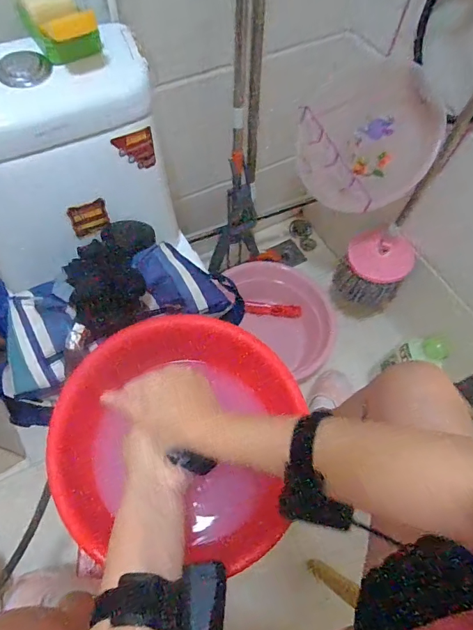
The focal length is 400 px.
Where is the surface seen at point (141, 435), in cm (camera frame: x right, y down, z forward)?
(-9.8, 12.6, 40.1)

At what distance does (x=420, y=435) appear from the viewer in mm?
619

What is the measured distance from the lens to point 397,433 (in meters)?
0.645

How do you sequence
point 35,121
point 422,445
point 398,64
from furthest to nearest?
point 398,64, point 422,445, point 35,121

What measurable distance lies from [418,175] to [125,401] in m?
0.784

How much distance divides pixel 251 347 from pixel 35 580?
58.3 centimetres

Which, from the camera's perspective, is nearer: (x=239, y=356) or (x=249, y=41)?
(x=239, y=356)

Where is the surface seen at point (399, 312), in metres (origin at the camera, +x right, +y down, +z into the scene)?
(0.461, -0.003, 1.138)

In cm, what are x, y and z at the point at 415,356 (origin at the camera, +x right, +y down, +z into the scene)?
(41.2, 9.9, 92.0)

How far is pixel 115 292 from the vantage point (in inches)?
23.00

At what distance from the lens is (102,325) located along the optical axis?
0.579m

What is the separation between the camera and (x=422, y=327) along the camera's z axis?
111.3 cm

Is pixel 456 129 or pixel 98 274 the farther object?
pixel 456 129

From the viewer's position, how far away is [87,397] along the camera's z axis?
508mm

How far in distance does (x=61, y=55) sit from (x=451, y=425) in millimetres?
743

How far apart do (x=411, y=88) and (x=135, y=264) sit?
690 mm

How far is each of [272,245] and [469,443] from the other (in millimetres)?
902

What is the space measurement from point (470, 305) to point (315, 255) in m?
0.505

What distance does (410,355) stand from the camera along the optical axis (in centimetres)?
92.9

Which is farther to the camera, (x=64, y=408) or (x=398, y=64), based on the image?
(x=398, y=64)

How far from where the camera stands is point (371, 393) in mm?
678

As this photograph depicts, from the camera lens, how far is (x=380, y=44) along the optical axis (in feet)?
2.918

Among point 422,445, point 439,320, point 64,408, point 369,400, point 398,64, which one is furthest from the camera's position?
point 439,320
